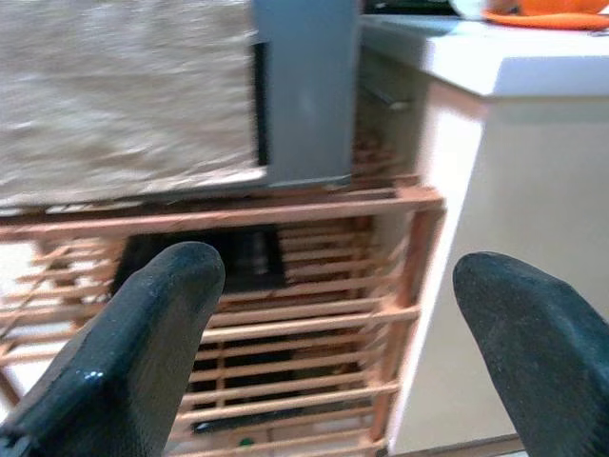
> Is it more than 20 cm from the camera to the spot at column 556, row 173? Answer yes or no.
Yes.
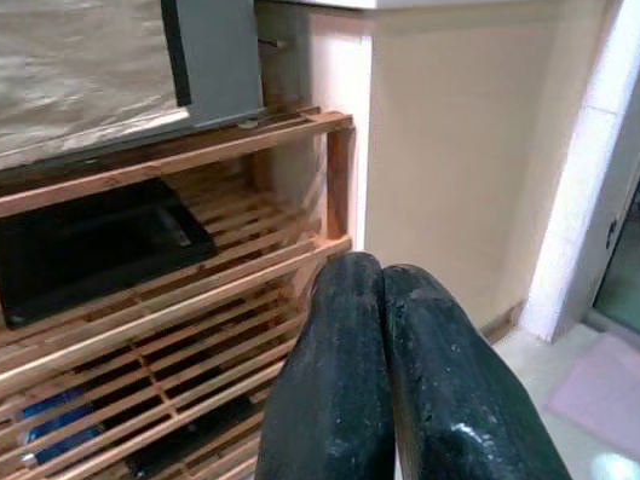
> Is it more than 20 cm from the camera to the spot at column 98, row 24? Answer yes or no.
Yes.
